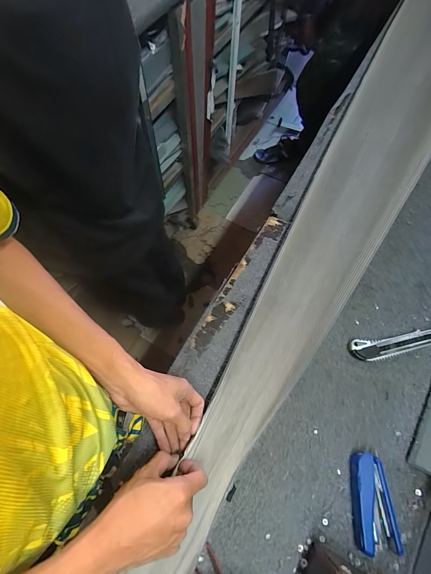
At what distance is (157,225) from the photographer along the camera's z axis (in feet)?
2.50

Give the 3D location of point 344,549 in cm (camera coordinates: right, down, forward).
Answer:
(16.5, 33.5, 36.1)

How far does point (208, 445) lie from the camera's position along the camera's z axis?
15.48 inches

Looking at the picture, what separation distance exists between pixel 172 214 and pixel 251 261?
3.445 feet

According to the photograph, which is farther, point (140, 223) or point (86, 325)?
point (140, 223)

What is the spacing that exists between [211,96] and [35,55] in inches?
36.11

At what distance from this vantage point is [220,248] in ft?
5.42

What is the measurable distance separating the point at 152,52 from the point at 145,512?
0.99 m

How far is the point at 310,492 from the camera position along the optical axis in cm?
39.0

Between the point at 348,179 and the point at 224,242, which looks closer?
the point at 348,179

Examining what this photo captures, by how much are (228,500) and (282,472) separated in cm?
8.4

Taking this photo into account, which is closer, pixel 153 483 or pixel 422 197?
pixel 153 483

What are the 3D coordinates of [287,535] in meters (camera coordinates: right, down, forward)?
(0.094, 0.327, 0.373)

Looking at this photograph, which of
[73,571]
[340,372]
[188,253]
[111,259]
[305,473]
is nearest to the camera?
[73,571]

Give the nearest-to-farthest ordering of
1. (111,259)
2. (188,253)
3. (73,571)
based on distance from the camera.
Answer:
(73,571)
(111,259)
(188,253)

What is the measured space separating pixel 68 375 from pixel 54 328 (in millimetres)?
56

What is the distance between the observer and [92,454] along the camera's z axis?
327 millimetres

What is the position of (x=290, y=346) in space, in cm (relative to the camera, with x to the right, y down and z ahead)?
(11.7, 9.3, 45.5)

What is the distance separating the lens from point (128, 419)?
1.309ft

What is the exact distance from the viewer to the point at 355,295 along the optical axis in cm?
50.5

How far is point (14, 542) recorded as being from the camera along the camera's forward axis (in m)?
0.23

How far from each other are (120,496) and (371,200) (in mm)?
613

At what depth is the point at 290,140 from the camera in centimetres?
196.9
